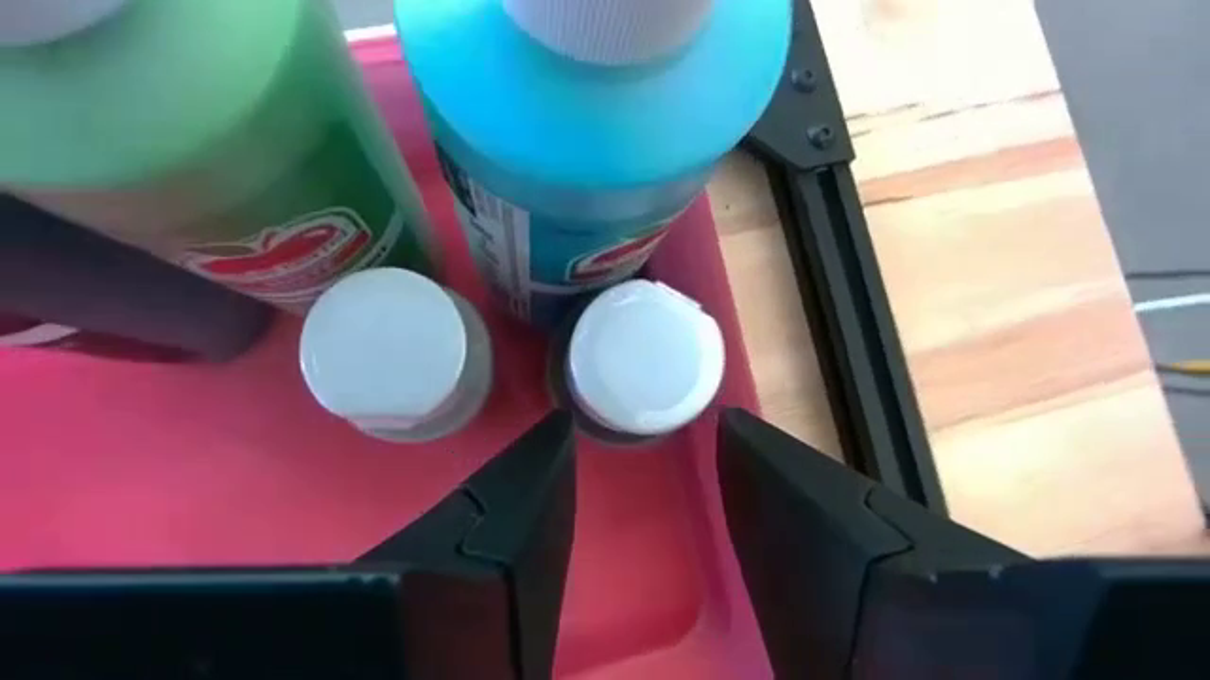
To fit around the white cap near x=645, y=352, the fingers should spread 3 cm.
Along the camera's viewing axis, the small white-capped paint bottle near x=397, y=342 is 10 cm out.
Of the white cap near x=645, y=352 and the pink rectangular tray, the one in front from the camera's view is the white cap.
